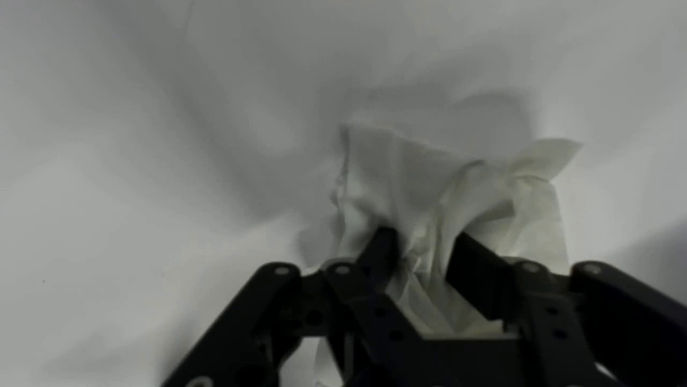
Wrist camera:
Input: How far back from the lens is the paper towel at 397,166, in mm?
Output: 149
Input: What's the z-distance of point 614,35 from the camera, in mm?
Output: 145
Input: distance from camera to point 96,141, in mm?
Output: 152
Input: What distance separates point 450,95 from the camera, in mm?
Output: 148
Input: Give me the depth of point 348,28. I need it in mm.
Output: 137
